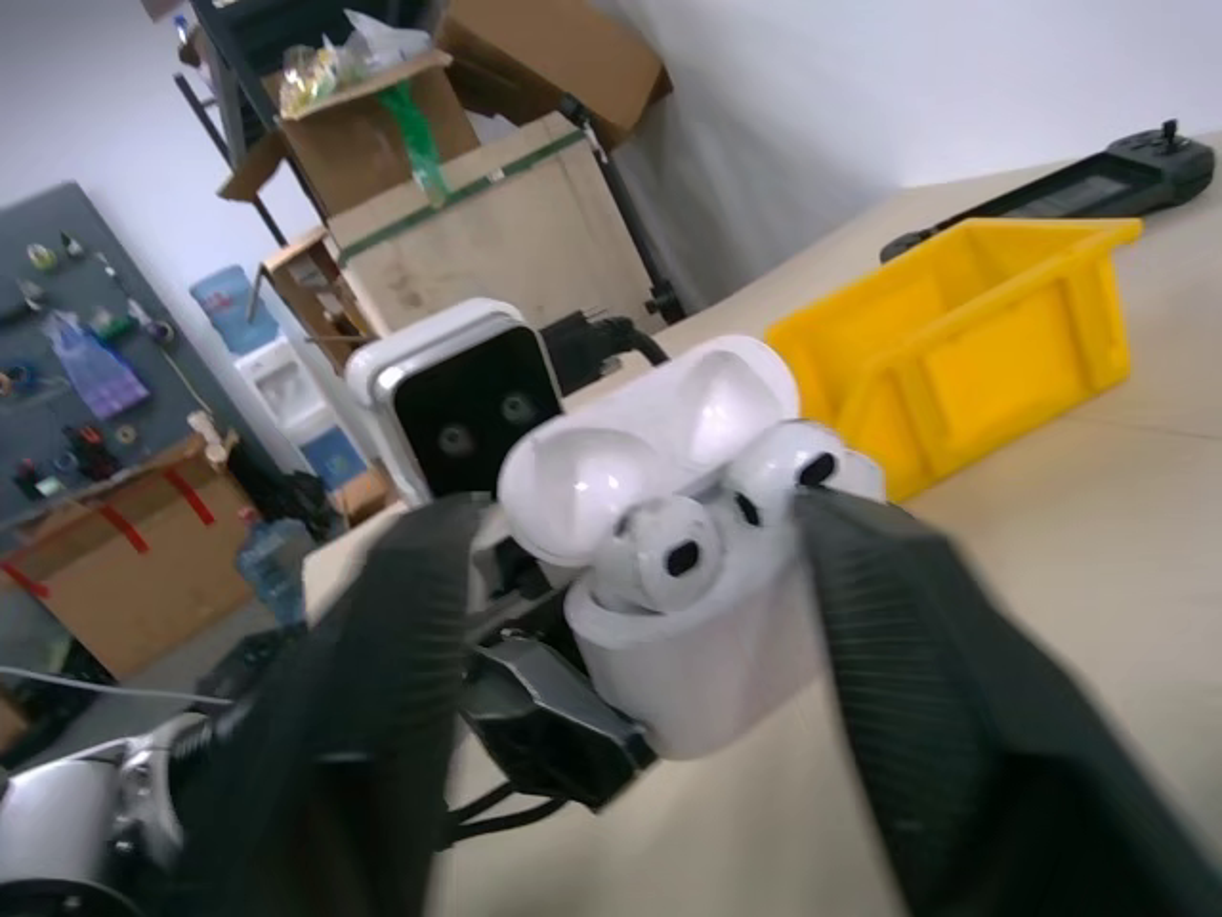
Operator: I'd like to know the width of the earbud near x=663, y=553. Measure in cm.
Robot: ~1.8 cm
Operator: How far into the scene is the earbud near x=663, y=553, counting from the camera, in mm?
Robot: ~100 mm
